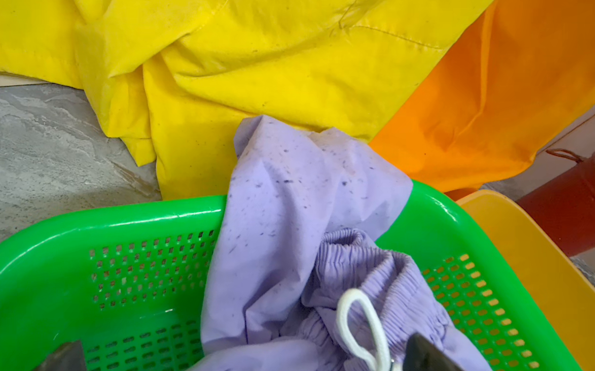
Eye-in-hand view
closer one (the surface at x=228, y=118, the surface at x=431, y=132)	the surface at x=228, y=118
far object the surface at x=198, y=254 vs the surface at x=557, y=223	the surface at x=557, y=223
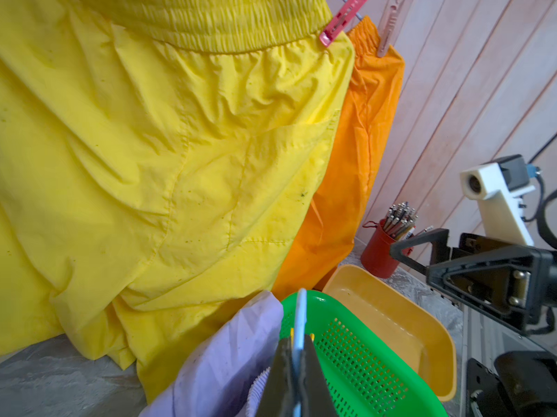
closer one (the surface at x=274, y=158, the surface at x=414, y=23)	the surface at x=274, y=158
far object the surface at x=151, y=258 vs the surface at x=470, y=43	the surface at x=470, y=43
